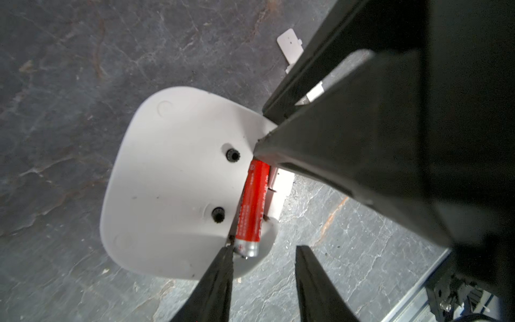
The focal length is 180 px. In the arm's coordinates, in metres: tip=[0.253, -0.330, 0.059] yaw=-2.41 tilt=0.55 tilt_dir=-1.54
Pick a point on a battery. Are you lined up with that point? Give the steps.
Battery: at (252, 204)
Where the gripper would land: (257, 255)
Error right in the picture ≈ -0.003 m
Error up in the picture ≈ 0.027 m
Picture right, in the arm's axes = (cos(yaw), sin(yaw)) = (cos(-2.41), sin(-2.41)) = (-0.744, -0.668)
Picture up, in the arm's axes = (-sin(yaw), cos(yaw)) = (0.668, -0.744)
Move = error right × picture right + error up × picture up = -0.003 × (-0.744, -0.668) + 0.027 × (0.668, -0.744) = (0.020, -0.018) m
Target = tip + move = (0.253, -0.330) + (0.020, -0.018) = (0.273, -0.348) m
Distance to move = √(0.020² + (-0.018)²) = 0.027 m
Lined up (within 0.02 m)? 0.027 ≥ 0.02, so no
